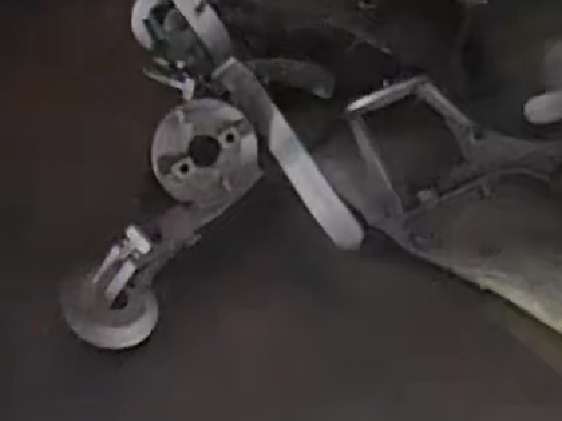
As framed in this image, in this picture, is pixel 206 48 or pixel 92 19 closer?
pixel 206 48

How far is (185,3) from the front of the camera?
393 mm

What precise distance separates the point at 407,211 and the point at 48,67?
0.836ft

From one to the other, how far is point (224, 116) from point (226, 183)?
0.093 feet

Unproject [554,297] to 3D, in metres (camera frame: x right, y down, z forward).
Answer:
(0.115, 0.036, 0.384)

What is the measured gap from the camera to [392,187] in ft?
1.307

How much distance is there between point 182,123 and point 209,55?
3.8 cm

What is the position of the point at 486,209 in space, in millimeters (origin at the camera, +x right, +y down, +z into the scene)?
(90, -1, 396)

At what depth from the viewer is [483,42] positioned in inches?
17.81

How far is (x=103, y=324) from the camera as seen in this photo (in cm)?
37.7

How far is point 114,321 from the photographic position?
37.5 cm

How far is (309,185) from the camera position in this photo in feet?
1.224

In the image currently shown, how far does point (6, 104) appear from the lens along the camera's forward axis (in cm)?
52.5

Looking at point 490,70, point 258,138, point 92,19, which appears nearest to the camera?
point 258,138

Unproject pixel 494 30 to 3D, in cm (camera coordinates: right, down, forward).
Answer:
(10.8, -9.1, 45.0)

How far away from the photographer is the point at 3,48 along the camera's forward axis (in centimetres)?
51.7

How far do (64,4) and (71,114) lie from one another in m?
0.068

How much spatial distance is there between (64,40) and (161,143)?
8.10 inches

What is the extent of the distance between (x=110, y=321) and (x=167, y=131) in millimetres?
84

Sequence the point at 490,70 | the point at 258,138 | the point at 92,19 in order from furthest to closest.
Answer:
the point at 92,19, the point at 490,70, the point at 258,138

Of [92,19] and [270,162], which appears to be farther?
[92,19]

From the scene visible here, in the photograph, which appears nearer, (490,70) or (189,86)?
(189,86)

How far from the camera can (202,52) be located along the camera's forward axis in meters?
0.390
